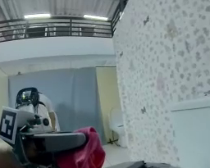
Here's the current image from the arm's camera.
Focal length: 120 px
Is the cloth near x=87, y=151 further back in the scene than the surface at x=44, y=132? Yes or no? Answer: no
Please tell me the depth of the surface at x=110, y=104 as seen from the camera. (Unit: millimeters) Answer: 2745
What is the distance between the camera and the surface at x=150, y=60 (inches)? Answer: 34.8
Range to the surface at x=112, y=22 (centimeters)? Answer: 420.6
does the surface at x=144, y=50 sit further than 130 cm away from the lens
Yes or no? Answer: no
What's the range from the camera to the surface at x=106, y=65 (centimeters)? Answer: 374.9
